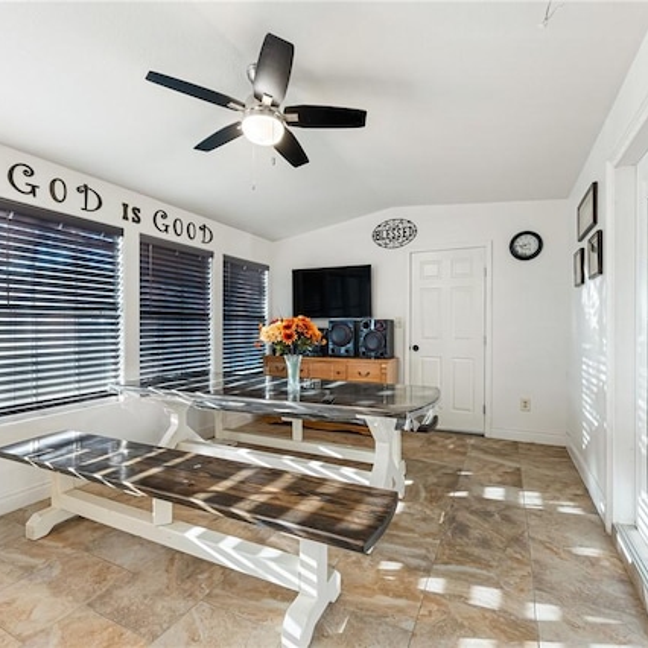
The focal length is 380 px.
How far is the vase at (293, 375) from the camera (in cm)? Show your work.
Endpoints: (293, 353), (291, 395)
True size ~ 29.9 cm
Size in pixels = sqrt((293 - 291)**2 + (395 - 353)**2) = 42 px
Depth = focal length * true size / size in pixels = 380 * 29.9 / 42 = 270.5 cm
